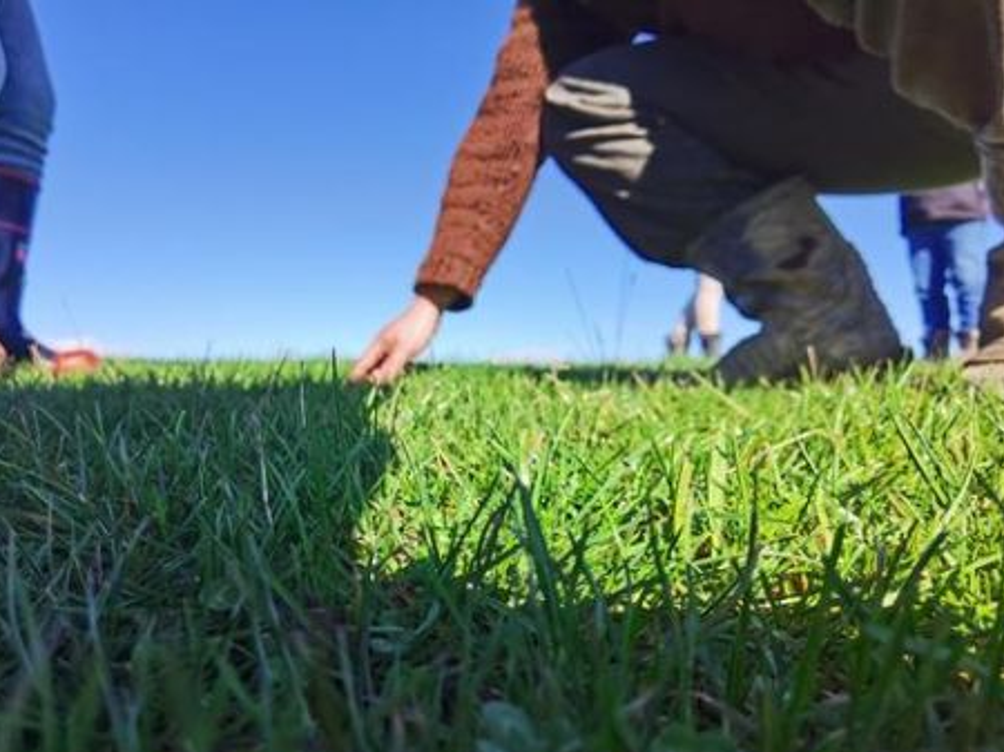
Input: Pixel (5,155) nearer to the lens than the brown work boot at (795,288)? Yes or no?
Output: No
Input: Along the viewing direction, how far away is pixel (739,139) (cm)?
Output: 188.4
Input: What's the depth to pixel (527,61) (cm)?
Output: 188.6
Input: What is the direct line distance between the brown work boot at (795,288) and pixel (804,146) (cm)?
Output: 20.5
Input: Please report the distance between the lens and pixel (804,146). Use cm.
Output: 189.3
